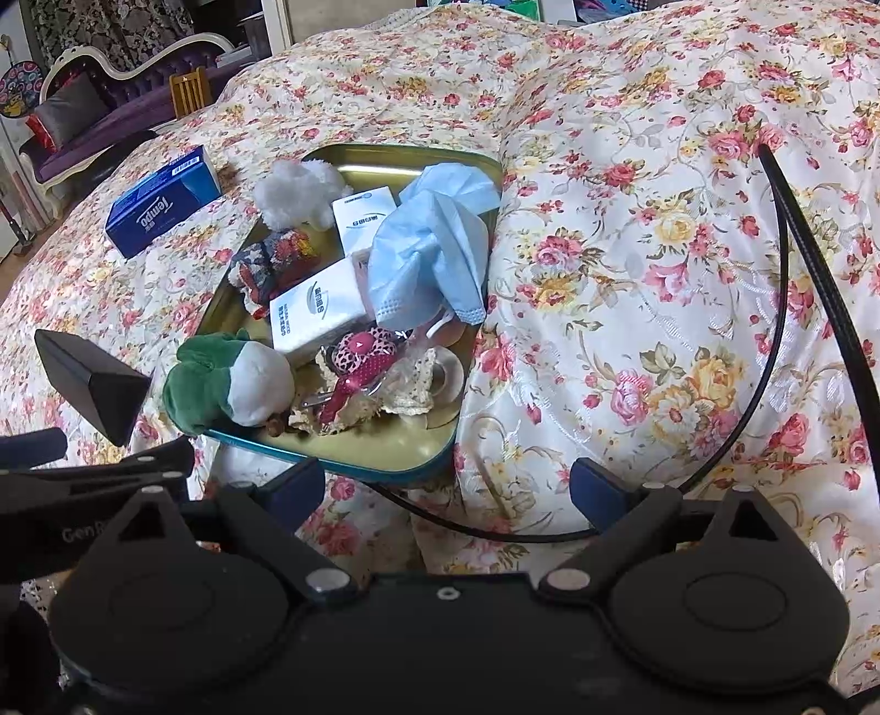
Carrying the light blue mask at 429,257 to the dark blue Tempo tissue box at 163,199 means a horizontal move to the left in the frame.
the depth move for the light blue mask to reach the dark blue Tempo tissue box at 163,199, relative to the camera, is farther
